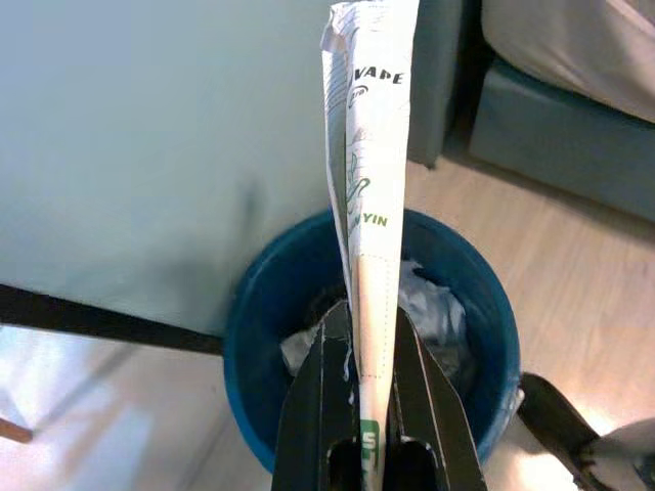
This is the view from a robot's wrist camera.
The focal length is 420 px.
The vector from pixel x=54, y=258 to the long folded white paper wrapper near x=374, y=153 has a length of 26 cm.
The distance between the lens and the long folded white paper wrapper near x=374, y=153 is 8 cm.
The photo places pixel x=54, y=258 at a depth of 26 cm.
